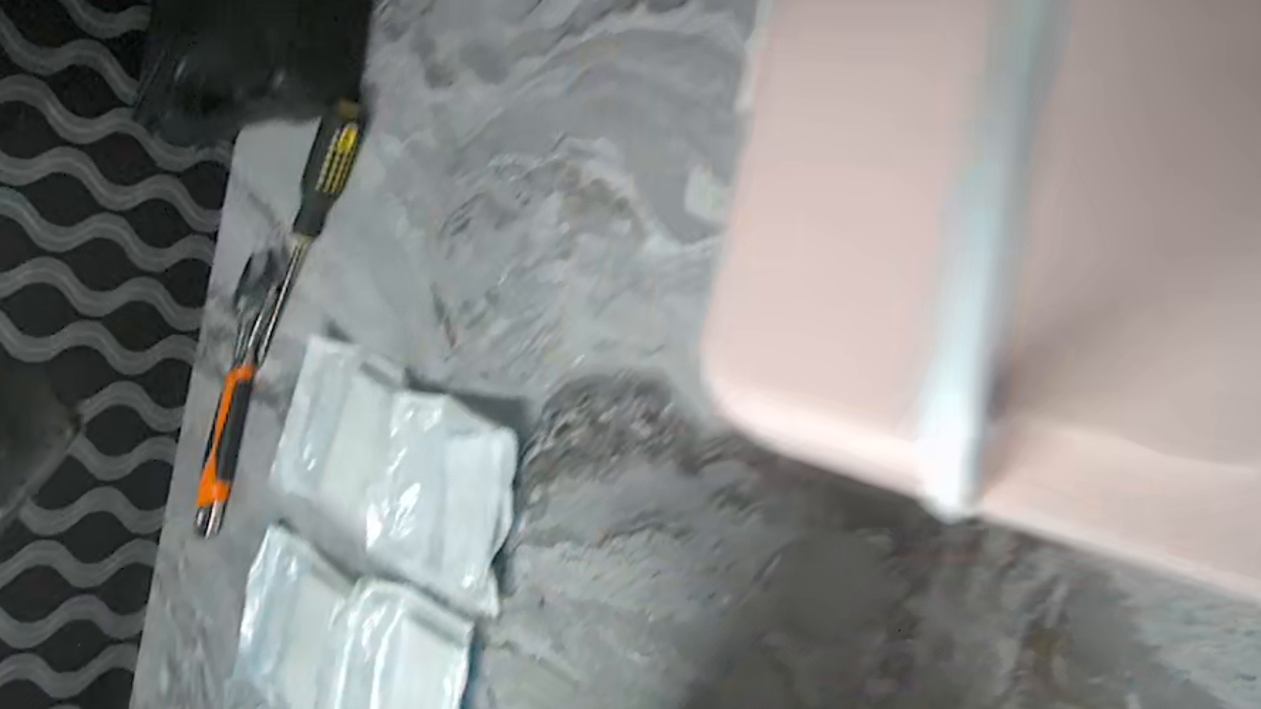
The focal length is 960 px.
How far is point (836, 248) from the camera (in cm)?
23.2
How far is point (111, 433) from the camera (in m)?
0.783
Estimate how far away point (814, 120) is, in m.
0.242
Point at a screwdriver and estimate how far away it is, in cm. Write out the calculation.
Position in the image: (340, 131)
Edge pixels: (196, 525), (352, 100)
Apparent span = √((352 - 196)² + (525 - 100)²) = 453 px
True span ≈ 30.7 cm
Distance from the camera = focal length × true span / apparent span = 960 × 30.7 / 453 = 65.1 cm
